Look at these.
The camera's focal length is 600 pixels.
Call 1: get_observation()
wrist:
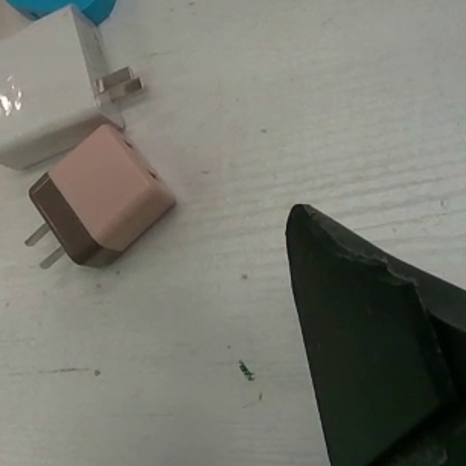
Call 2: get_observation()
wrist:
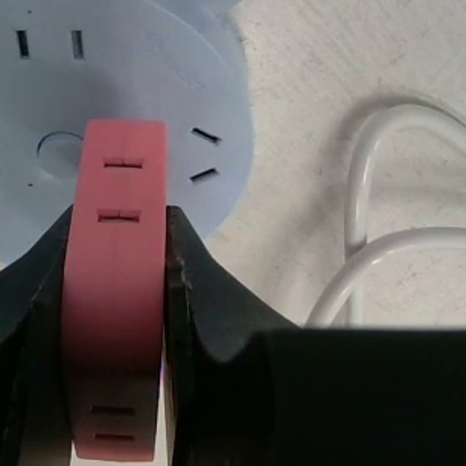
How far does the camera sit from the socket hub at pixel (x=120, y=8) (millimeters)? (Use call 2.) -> About 132mm from the camera.
